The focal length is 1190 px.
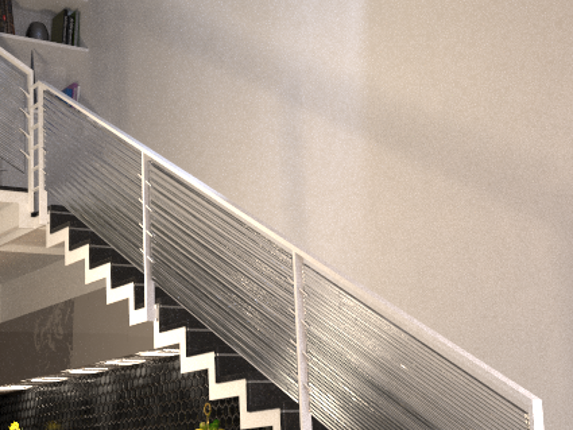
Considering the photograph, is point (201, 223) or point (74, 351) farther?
point (74, 351)

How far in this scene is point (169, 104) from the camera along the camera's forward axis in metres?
8.86

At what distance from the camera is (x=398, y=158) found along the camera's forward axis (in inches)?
260

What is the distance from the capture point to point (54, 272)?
10290mm

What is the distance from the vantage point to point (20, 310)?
10.8 metres

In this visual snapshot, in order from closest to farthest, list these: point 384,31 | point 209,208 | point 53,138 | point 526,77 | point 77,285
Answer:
1. point 526,77
2. point 209,208
3. point 384,31
4. point 53,138
5. point 77,285

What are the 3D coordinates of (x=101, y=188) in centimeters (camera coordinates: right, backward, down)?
(-113, -746, -16)

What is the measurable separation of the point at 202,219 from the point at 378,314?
160cm

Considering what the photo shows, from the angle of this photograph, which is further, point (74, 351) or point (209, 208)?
point (74, 351)

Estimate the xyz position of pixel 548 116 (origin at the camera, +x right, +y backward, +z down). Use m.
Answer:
(1.26, -5.68, -0.47)

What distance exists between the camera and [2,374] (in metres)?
10.1

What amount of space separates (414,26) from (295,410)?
2248mm

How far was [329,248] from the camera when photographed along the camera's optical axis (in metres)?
7.06

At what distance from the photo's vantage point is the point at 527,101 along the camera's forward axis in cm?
580

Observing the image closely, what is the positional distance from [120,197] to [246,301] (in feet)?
5.13

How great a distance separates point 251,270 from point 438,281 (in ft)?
3.31

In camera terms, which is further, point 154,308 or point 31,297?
point 31,297

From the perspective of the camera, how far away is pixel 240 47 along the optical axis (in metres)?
8.09

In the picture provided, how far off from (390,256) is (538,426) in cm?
238

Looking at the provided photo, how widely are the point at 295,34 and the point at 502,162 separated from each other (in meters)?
2.12

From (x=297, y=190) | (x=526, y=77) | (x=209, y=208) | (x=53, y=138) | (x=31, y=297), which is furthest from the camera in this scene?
(x=31, y=297)

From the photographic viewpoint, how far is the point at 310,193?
7270mm

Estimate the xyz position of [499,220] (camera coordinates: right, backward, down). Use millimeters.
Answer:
(1062, -5893, 26)
